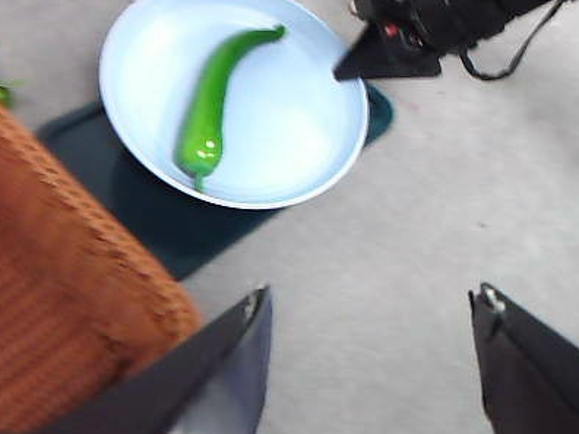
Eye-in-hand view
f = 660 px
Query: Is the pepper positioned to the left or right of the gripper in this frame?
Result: left
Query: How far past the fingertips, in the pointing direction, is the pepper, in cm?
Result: 40.6
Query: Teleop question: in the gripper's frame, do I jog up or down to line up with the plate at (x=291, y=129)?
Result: down
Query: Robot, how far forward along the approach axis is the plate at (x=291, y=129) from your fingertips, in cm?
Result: 42.6
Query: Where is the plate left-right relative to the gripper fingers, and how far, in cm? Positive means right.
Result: -7.1
